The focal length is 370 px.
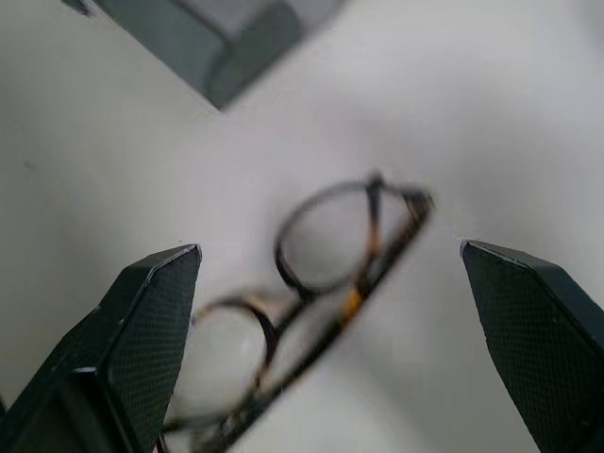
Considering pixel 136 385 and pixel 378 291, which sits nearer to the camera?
pixel 136 385

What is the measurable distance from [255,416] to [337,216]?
82 mm

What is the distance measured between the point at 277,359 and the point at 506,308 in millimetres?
86

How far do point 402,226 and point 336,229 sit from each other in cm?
2.6

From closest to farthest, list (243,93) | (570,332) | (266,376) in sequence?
1. (570,332)
2. (266,376)
3. (243,93)

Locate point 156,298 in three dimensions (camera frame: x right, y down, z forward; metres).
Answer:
(-0.027, 0.014, 0.072)

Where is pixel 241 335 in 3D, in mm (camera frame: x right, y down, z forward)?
(-22, 43, 146)

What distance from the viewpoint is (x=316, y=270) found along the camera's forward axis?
14.9 centimetres

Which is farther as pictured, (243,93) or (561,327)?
(243,93)

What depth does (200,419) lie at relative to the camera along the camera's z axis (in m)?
0.138

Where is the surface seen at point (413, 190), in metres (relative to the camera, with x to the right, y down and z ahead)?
(0.047, -0.014, 0.150)

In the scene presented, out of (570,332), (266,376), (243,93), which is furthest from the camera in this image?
(243,93)

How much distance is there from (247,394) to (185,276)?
0.070 meters

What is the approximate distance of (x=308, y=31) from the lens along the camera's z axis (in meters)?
0.188

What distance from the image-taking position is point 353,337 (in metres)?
0.136

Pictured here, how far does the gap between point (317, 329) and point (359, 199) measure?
0.180 ft

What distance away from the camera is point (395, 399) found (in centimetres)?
11.8

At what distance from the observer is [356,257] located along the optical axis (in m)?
0.147

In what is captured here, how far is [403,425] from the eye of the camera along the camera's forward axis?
0.113 meters

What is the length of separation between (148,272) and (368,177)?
10.6 centimetres

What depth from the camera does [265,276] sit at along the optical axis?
152 millimetres

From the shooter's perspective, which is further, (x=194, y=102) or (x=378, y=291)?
(x=194, y=102)

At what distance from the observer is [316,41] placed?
18.5 cm
